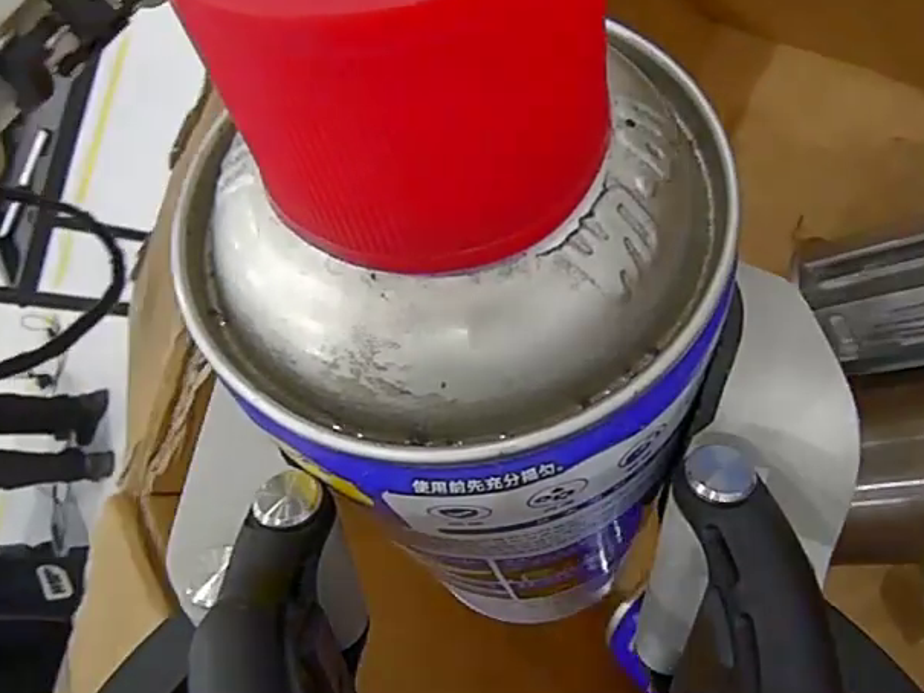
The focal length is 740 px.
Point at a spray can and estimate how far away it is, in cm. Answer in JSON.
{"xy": [455, 226], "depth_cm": 6.6}
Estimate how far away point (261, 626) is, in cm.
7.7
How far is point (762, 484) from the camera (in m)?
0.092
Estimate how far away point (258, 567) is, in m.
0.085
